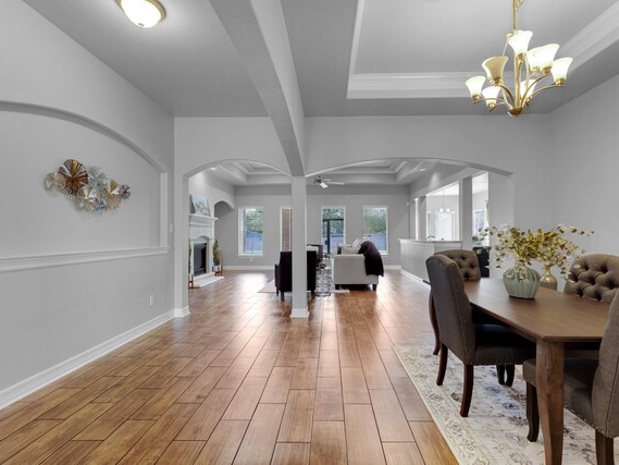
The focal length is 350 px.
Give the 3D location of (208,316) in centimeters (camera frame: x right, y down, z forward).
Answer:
(-140, 117, 499)

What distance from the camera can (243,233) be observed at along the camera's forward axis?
11502mm

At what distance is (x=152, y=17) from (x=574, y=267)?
3519 millimetres

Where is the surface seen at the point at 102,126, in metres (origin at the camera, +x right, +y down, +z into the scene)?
(-1.96, -1.00, 3.45)

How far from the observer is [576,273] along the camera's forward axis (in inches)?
97.4

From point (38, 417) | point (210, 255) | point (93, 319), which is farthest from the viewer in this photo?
point (210, 255)

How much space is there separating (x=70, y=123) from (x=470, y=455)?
12.6 ft

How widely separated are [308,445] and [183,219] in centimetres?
380

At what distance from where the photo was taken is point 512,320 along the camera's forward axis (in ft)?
5.51

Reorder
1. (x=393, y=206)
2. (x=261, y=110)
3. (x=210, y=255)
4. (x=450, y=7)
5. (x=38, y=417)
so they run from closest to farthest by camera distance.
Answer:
(x=38, y=417)
(x=450, y=7)
(x=261, y=110)
(x=210, y=255)
(x=393, y=206)

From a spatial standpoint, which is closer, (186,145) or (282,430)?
(282,430)

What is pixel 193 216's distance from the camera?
786 centimetres

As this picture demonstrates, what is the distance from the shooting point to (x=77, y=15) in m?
2.71

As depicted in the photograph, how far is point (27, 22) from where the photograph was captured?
2602 millimetres

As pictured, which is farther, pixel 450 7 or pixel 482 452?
pixel 450 7

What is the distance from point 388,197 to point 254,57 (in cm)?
958

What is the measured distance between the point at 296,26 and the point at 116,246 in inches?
110

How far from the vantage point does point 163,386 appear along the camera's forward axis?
2731 mm

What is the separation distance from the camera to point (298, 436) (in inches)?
79.0

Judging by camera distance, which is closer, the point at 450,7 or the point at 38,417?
the point at 38,417

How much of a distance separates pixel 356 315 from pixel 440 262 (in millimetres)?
2946

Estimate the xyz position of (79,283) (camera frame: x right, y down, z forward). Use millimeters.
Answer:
(-2012, 451, 3196)

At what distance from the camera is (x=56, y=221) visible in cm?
299
